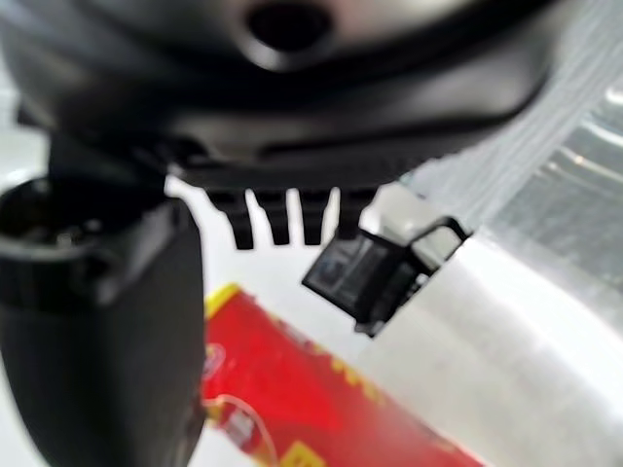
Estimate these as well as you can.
camera-to-pixel (610, 424) distance ... 7 inches
camera range to pixel (589, 233) ... 11 inches
pixel (620, 233) camera depth ... 10 inches
